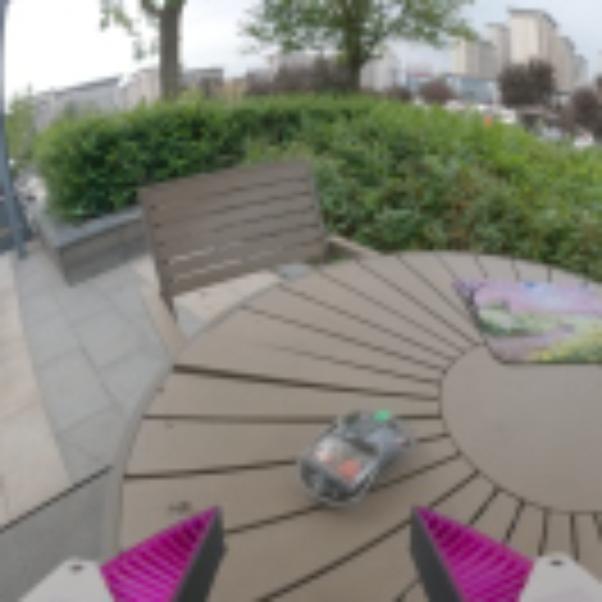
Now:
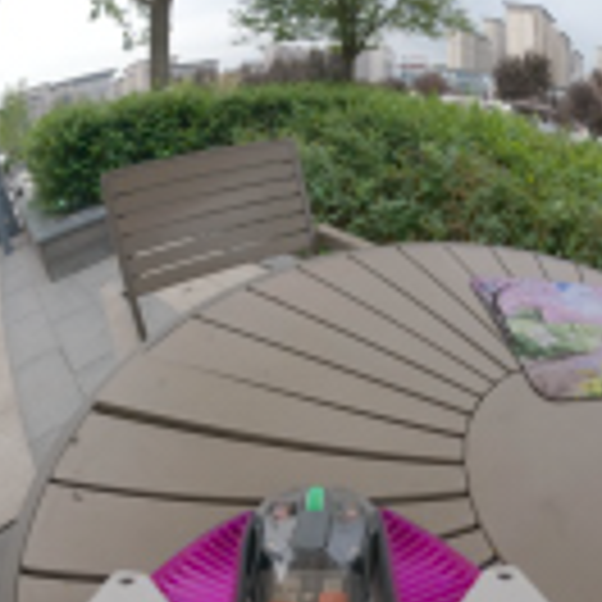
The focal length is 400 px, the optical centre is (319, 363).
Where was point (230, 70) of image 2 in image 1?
[236, 78]
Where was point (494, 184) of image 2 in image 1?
[492, 195]
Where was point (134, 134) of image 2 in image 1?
[149, 144]
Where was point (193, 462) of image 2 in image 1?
[255, 399]
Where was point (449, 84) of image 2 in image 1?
[454, 91]
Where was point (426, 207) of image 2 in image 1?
[429, 217]
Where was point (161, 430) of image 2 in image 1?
[228, 381]
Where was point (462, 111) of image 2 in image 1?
[464, 123]
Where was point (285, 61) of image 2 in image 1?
[290, 70]
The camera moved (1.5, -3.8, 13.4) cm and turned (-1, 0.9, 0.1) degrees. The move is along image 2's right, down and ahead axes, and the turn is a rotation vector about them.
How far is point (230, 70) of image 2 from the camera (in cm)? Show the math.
Same point in image 1: (236, 78)
Lens distortion: too large to triangulate
Depth by eye ≈ 438.4 cm
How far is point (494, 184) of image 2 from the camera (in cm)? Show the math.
Same point in image 1: (492, 195)
Lens distortion: too large to triangulate
Depth by eye ≈ 164.3 cm
